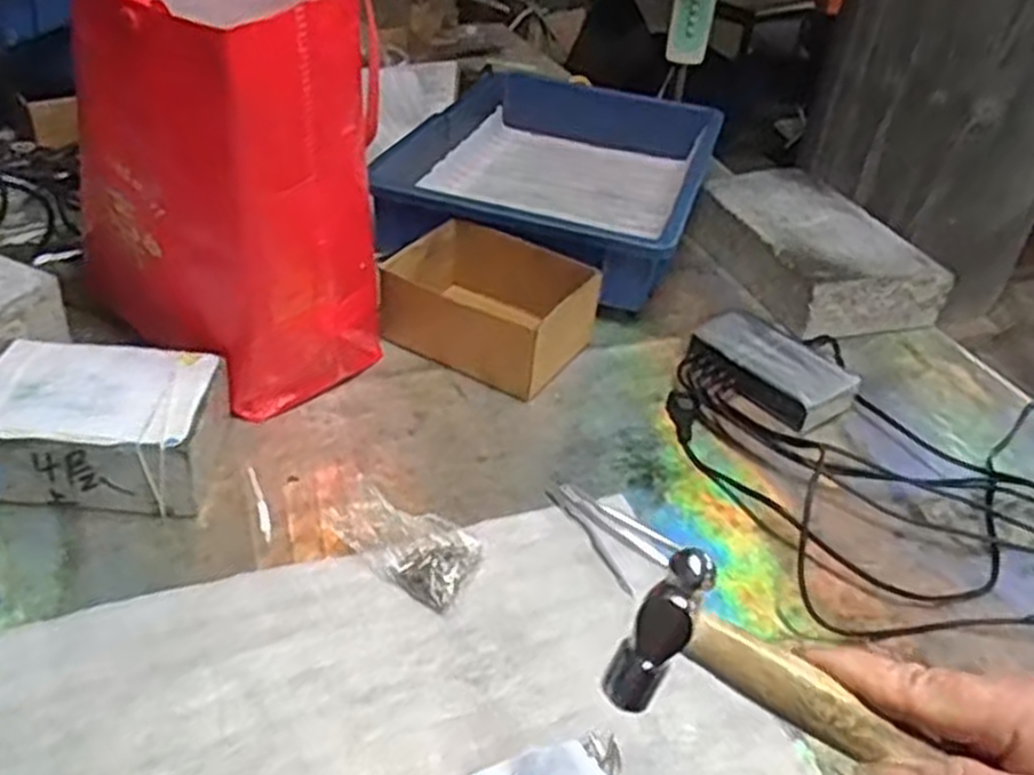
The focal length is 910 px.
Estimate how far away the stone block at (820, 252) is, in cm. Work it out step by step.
Edge pixels: (711, 176), (922, 327)
Real span ≈ 26.6 cm
Span in pixels = √((922 − 711)² + (327 − 176)²) = 259 px
Distance from the camera = focal length × real span ÷ span in pixels = 910 × 26.6 ÷ 259 = 93.5 cm
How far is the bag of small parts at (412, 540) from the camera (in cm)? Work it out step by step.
Edge pixels: (328, 508), (459, 594)
Real span ≈ 10.0 cm
Span in pixels = √((459 − 328)² + (594 − 508)²) = 157 px
Distance from the camera = focal length × real span ÷ span in pixels = 910 × 10.0 ÷ 157 = 58.0 cm
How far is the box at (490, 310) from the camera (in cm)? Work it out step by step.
Edge pixels: (383, 261), (586, 346)
Real span ≈ 18.8 cm
Span in pixels = √((586 − 383)² + (346 − 261)²) = 220 px
Distance from the camera = focal length × real span ÷ span in pixels = 910 × 18.8 ÷ 220 = 77.8 cm
